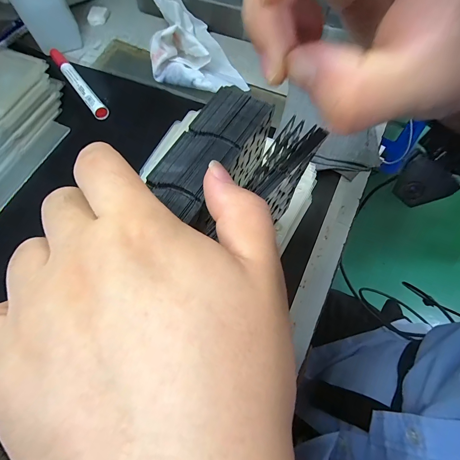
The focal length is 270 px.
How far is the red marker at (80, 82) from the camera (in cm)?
34.2
